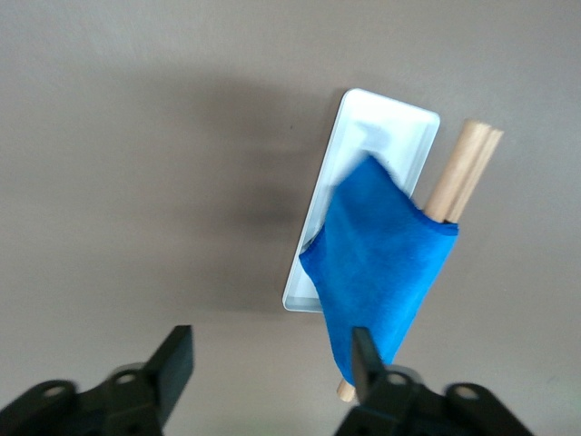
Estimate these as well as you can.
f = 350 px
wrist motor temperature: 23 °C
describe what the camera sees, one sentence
A blue cloth is draped over wooden sticks and part of a white tray on a plain greyish surface, with two black gripper fingers at the bottom edge.

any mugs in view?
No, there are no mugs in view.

pointing at the towel at pixel (381, 263): required horizontal and vertical move
(Unit: centimetres) A rough figure will do. Format: JSON Count left and up as positive.
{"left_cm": -8, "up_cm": 2}

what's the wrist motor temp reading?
23 °C

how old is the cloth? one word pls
Unknown

How far past the fingertips, in the pointing direction, is the towel at pixel (381, 263) in centimetres? A rough figure will do. Format: JSON
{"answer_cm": 10}

